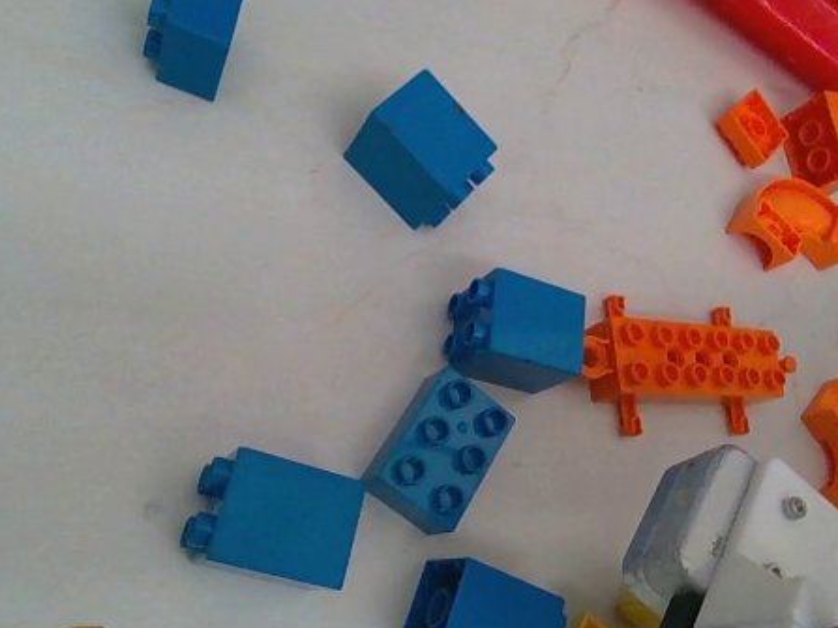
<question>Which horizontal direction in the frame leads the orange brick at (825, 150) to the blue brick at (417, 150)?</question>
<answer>Left.</answer>
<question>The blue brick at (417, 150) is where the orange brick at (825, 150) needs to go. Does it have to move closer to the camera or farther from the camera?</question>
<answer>Closer.</answer>
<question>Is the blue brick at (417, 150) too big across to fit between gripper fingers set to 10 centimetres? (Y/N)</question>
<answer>N.</answer>
